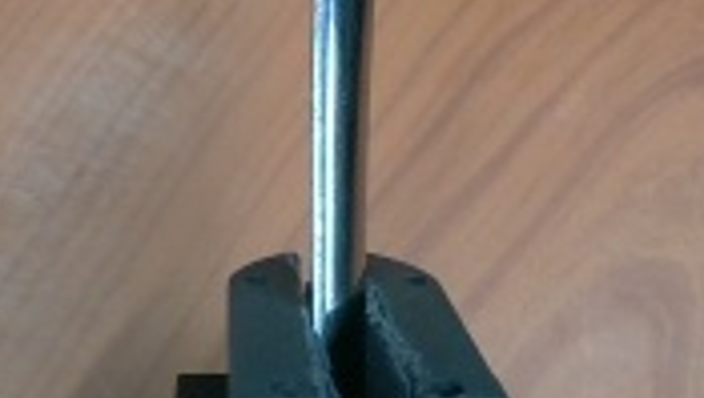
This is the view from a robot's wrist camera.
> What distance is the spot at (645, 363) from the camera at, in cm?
around 13.6 cm
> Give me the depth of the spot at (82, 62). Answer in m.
around 0.139 m
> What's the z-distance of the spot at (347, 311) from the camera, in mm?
around 92 mm
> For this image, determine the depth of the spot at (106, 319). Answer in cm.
around 11.9 cm
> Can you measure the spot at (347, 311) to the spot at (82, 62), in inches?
around 2.8 in
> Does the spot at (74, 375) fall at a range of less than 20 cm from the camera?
yes
